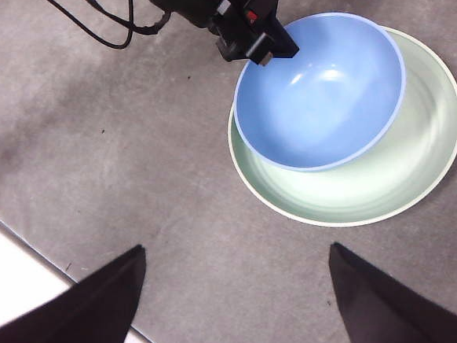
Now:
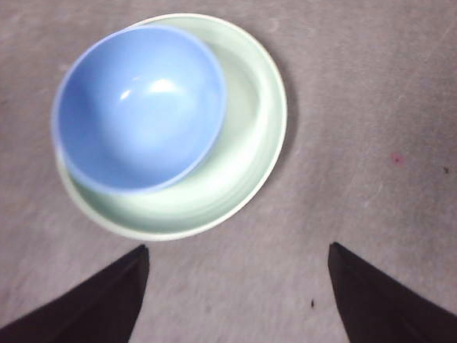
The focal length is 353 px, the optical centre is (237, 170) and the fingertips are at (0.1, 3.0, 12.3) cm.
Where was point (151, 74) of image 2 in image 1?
[327, 61]
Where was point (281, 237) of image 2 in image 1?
[421, 260]
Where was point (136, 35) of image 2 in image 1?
[324, 20]
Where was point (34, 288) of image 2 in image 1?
[180, 233]
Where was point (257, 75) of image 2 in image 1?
[433, 93]
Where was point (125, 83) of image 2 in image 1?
[300, 67]
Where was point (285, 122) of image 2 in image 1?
out of view
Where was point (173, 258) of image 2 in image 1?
[306, 245]
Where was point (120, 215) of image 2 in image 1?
[261, 185]
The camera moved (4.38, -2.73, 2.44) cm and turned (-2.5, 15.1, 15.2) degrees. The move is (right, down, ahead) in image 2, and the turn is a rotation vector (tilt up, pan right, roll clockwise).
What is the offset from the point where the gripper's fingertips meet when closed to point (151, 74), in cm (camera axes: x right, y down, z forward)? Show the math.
Match in image 1: (327, 61)
Lens distortion: small
Without the rotation = (327, 61) rotated by (2.5, -15.1, -15.2) degrees = (200, 39)
Disparity in x = 200 − 151 = 49 px
Pixels from centre = 200 − 237 = -37 px
Depth = (focal length × move right − pixels from centre × move ahead) ÷ disparity = (353 × 4.38 − (-37) × 2.44) ÷ 49 = (1546.14 − (-90.28)) ÷ 49 = 1636.42 ÷ 49 = 33.4 cm
Right of the camera = (x − centre x) × depth ÷ focal length = (151 − 237) × 33.4 ÷ 353 = -8.1 cm
Down from the camera = (y − centre y) × depth ÷ focal length = (74 − 170) × 33.4 ÷ 353 = -9.1 cm
Offset = (right, down, depth) − fingertips = (-8.1, -9.1, 33.4) − (0.1, 3.0, 12.3) = (-8.2, -12.1, 21.1) cm
Between the fingers? no
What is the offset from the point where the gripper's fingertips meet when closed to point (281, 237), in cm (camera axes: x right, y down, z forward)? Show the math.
Match in image 1: (421, 260)
Lens distortion: small
Without the rotation = (421, 260) rotated by (2.5, -15.1, -15.2) degrees = (328, 202)
Disparity in x = 328 − 281 = 47 px
Pixels from centre = 328 − 237 = 91 px
Depth = (focal length × move right − pixels from centre × move ahead) ÷ disparity = (353 × 4.38 − 91 × 2.44) ÷ 47 = (1546.14 − 222.04) ÷ 47 = 1324.1 ÷ 47 = 28.2 cm
Right of the camera = (x − centre x) × depth ÷ focal length = (281 − 237) × 28.2 ÷ 353 = 3.5 cm
Down from the camera = (y − centre y) × depth ÷ focal length = (237 − 170) × 28.2 ÷ 353 = 5.4 cm
Offset = (right, down, depth) − fingertips = (3.5, 5.4, 28.2) − (0.1, 3.0, 12.3) = (3.4, 2.4, 15.9) cm
Between the fingers? no
